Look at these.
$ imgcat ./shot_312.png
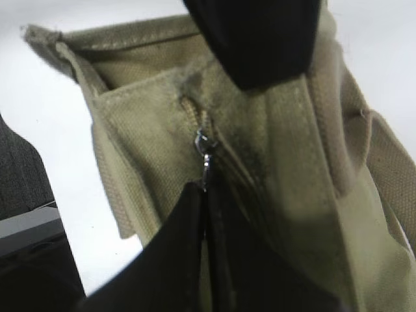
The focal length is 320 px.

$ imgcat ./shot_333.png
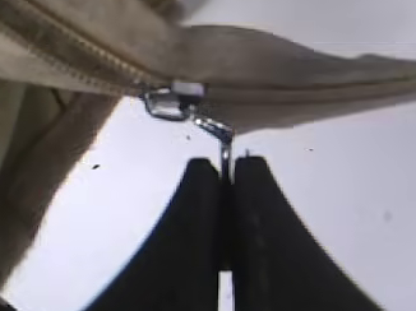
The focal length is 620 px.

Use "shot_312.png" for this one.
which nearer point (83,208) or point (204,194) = point (204,194)
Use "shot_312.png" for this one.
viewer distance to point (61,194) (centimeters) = 27.9
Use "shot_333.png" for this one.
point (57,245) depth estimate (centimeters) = 32.1
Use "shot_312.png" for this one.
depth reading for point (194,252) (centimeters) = 7.7
